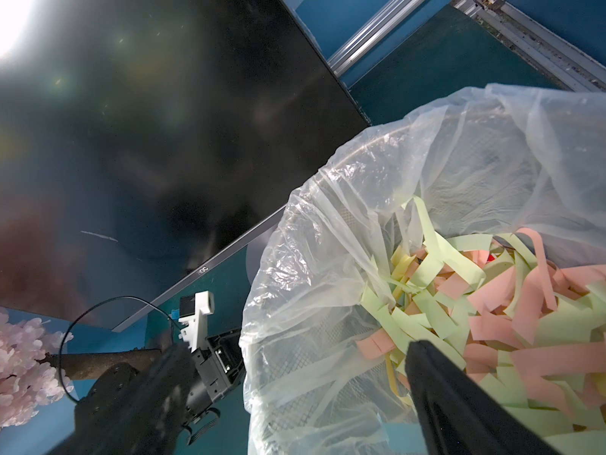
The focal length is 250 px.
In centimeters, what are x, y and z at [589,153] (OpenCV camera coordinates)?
(12.7, -3.1, 11.6)

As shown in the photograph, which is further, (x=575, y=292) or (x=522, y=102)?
(x=575, y=292)

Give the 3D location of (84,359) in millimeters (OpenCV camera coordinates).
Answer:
(-523, 291, 600)

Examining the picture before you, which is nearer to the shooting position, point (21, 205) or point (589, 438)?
point (589, 438)

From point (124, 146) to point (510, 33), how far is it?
569 millimetres

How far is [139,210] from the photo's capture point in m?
0.289

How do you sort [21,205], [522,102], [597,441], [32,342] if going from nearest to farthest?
1. [522,102]
2. [597,441]
3. [21,205]
4. [32,342]

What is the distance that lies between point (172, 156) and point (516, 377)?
35.4 cm

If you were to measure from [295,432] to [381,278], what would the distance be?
0.149 meters

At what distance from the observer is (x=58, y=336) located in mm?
566

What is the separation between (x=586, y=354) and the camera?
0.206 m

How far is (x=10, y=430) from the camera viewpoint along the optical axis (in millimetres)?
588

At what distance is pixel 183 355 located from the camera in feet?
0.314

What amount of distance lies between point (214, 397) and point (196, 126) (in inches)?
12.48

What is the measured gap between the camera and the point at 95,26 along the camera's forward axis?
0.159m

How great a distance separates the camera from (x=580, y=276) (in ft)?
0.690

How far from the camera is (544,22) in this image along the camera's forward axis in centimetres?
39.9
